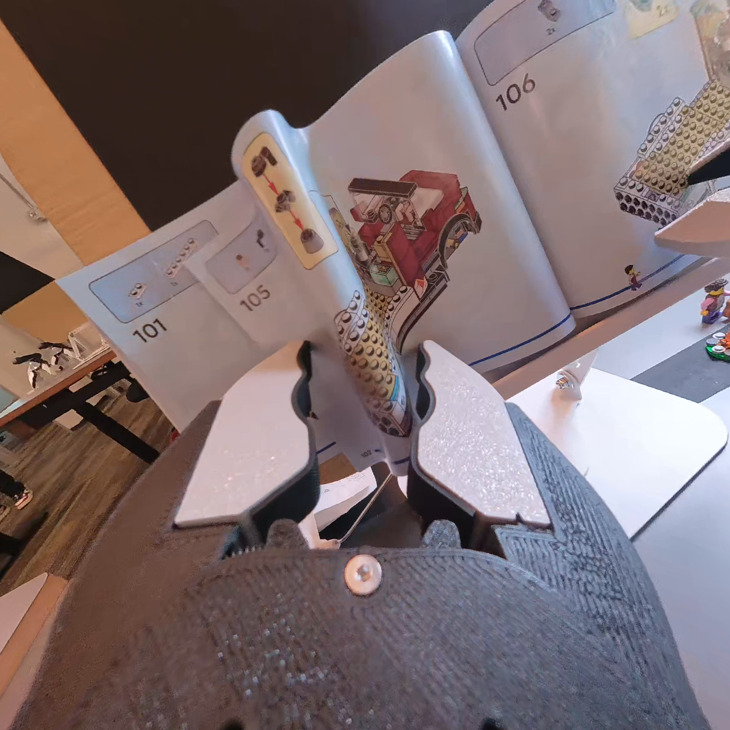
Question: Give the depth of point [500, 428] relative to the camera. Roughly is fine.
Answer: 0.08 meters

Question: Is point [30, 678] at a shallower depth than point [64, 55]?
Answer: no

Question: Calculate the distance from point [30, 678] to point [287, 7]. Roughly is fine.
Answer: 0.64 meters

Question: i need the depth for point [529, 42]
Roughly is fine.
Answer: 0.11 meters

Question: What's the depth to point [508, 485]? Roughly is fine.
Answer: 0.07 meters

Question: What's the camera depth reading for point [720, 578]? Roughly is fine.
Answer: 0.17 meters

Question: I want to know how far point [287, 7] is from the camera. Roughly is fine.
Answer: 0.11 meters

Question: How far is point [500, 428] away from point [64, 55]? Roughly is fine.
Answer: 0.20 meters

